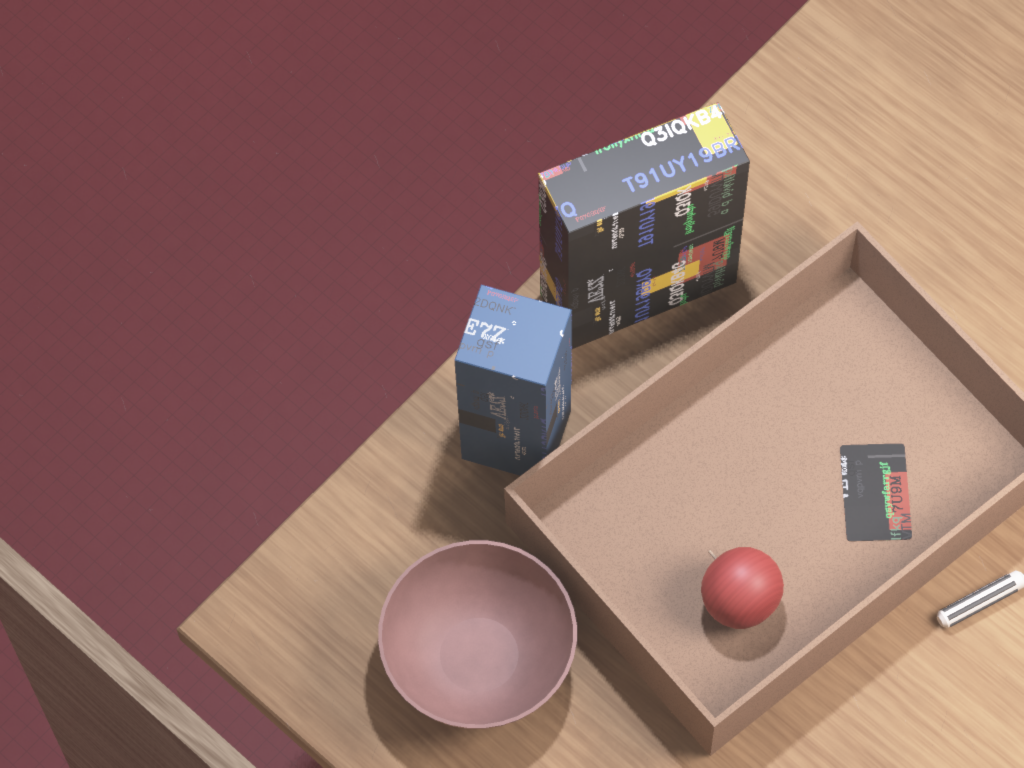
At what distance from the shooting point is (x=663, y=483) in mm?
2651

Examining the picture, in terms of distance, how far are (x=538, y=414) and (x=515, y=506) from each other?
0.092 meters

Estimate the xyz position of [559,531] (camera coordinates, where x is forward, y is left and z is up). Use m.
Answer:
(2.635, -0.039, -0.122)

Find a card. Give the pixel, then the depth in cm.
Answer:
(875, 492), 264.4 cm

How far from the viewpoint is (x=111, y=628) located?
327.1cm

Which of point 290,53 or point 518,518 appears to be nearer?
point 518,518

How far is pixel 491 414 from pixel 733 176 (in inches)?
10.67

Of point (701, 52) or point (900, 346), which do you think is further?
point (701, 52)

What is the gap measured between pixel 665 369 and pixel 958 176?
347 mm

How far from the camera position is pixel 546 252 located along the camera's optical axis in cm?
262.5

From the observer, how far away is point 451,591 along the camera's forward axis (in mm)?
2601

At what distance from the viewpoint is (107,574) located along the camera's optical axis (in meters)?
3.295

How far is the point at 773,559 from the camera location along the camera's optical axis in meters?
2.622

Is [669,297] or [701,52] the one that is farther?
[701,52]

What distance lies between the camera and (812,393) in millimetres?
2683

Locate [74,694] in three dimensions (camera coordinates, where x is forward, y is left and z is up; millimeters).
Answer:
(2334, 320, -227)

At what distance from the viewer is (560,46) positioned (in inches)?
139.54

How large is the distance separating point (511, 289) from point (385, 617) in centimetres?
92.1
